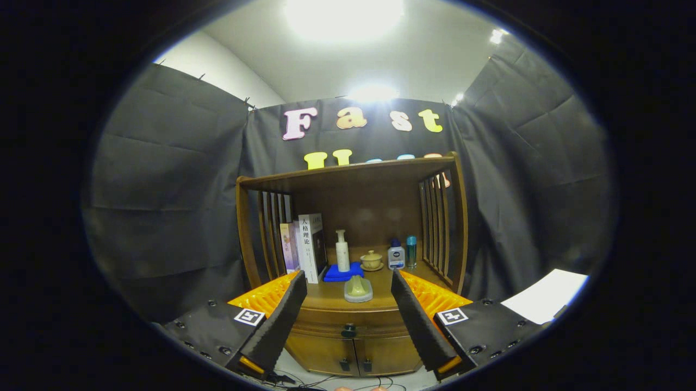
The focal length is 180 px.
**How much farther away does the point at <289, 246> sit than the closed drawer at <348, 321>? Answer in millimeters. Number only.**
181

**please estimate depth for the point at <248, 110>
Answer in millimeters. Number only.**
1322

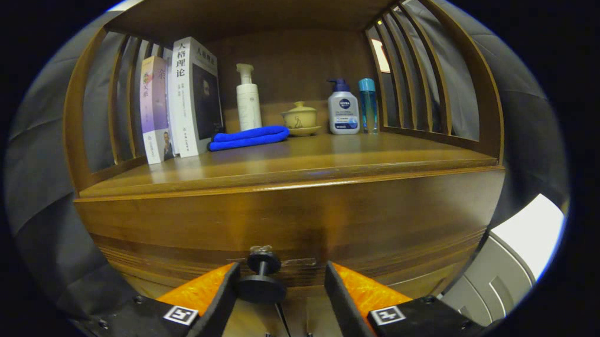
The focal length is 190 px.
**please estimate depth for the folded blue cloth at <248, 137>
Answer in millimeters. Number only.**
313

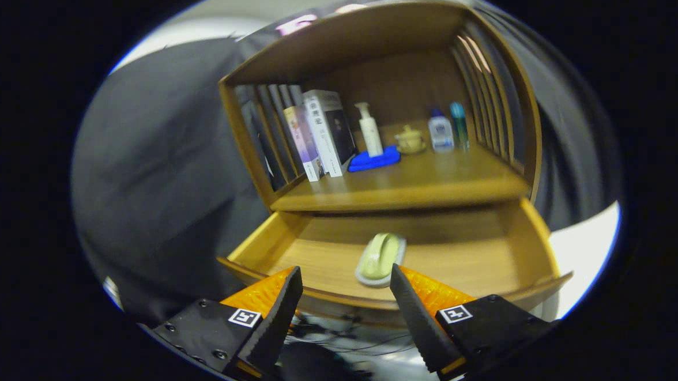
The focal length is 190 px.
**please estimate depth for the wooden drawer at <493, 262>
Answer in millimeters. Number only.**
214

